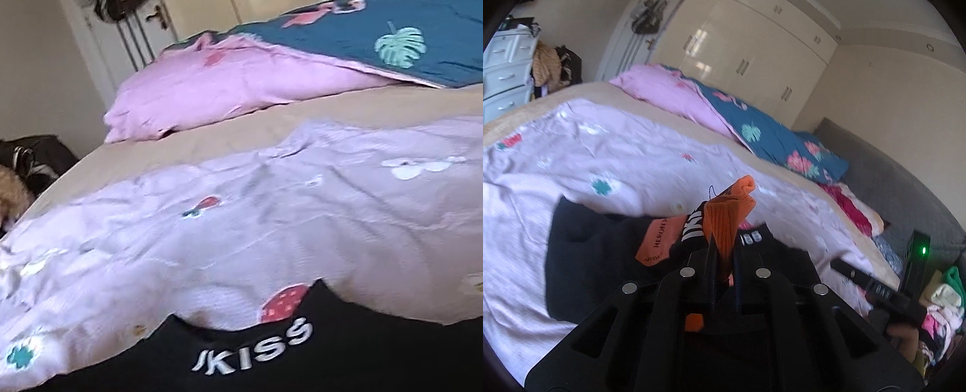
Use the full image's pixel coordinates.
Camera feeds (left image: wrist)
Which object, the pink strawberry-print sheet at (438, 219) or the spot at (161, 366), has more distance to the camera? the pink strawberry-print sheet at (438, 219)
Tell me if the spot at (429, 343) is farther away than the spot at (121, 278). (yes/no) no
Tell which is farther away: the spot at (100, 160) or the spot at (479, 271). the spot at (100, 160)
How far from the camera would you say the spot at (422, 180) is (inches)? 16.7 in
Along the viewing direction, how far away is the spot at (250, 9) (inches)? 96.0 in
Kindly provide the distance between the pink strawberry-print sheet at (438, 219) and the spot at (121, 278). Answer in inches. 13.7 in
